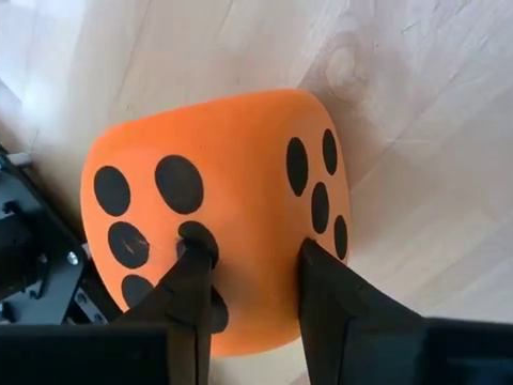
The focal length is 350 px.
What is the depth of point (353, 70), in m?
0.146
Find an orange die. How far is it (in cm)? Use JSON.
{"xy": [218, 203], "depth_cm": 9.4}
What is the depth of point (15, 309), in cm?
31.3
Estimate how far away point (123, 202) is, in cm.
11.0
